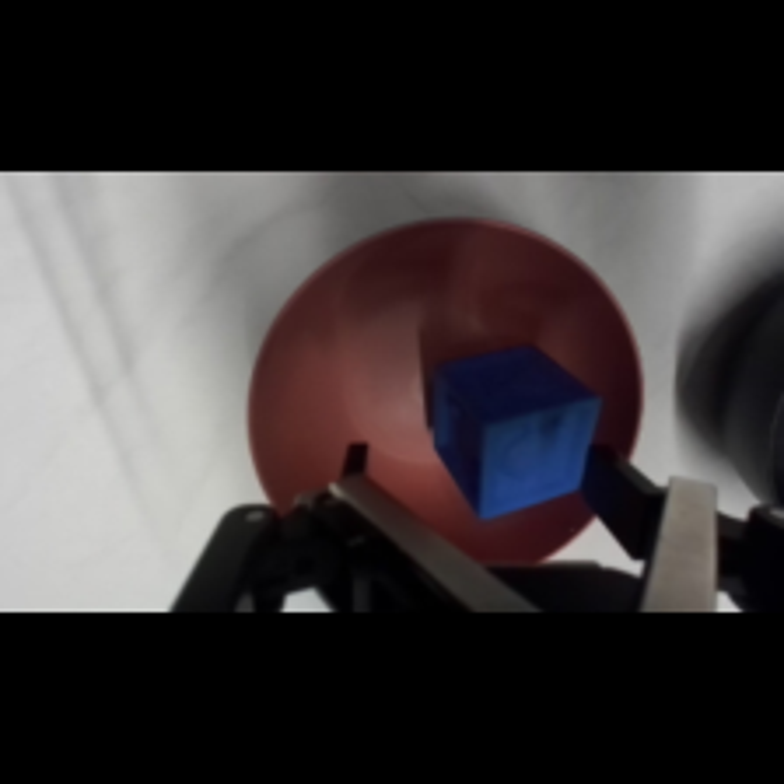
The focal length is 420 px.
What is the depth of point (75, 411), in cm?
23.1
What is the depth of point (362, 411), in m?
0.237
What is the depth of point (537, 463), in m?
0.184
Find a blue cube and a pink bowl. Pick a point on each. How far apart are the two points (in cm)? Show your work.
Blue cube: at (516, 432), depth ~ 17.5 cm
Pink bowl: at (334, 376), depth ~ 22.4 cm
Difference in the image plane ~ 8.6 cm
Depth difference = 22.4 - 17.5 = 4.9 cm
Straight-line distance = sqrt(difference in the image plane**2 + depth difference**2) = sqrt(8.6**2 + 4.9**2) = 9.9 cm
